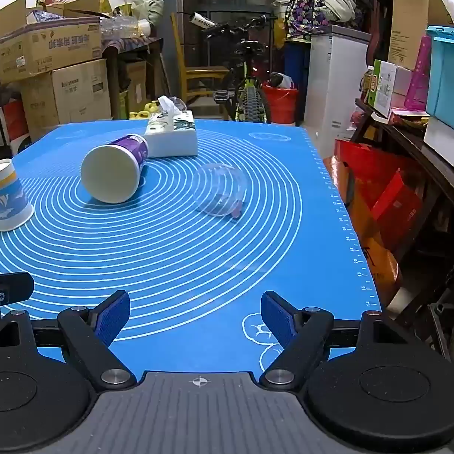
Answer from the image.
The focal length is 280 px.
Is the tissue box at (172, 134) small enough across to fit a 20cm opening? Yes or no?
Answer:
yes
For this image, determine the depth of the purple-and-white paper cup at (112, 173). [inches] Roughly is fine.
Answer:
Somewhere near 13in.
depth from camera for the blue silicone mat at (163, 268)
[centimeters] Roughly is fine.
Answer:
The blue silicone mat at (163, 268) sits about 27cm away.
